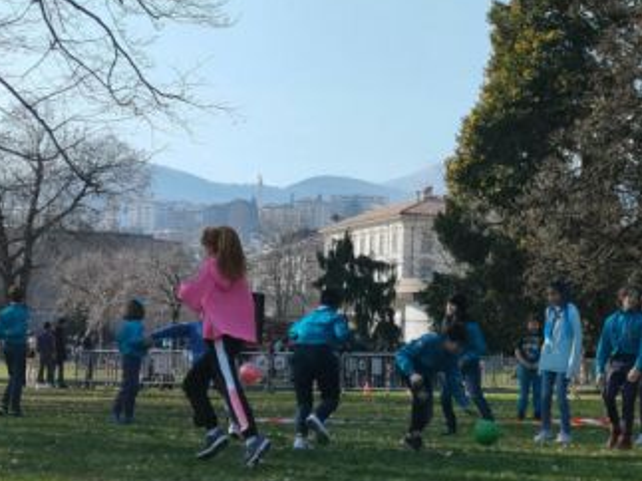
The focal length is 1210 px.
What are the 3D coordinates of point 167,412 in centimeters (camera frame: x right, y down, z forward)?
(-262, 295, 2089)

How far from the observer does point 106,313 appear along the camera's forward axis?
7123 centimetres

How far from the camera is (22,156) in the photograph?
66.6 feet

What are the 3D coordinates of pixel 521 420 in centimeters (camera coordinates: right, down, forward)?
(321, 288, 1910)

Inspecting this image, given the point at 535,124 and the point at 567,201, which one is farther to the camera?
the point at 535,124

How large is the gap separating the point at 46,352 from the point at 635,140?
17007 mm

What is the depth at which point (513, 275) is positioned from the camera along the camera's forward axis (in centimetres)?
4605

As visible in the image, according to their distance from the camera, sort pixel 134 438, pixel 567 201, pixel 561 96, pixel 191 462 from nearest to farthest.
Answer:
pixel 191 462 → pixel 134 438 → pixel 567 201 → pixel 561 96

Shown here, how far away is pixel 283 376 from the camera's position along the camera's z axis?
3580cm

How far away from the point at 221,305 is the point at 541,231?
74.7 feet

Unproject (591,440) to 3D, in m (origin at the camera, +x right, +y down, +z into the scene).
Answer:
(3.47, 2.57, 15.25)

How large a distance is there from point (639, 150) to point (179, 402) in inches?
545

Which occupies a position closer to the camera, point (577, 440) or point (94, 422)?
point (577, 440)

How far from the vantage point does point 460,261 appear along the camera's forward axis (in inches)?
1895

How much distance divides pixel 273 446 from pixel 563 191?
2074 centimetres

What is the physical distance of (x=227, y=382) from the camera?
1161 cm

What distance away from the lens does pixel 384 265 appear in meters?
46.9

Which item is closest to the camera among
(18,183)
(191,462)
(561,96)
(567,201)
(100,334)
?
(191,462)

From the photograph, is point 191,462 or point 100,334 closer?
point 191,462

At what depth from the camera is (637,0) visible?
3006 centimetres

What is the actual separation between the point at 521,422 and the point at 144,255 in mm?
63491

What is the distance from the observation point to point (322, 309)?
42.8 ft

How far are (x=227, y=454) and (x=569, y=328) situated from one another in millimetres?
4528
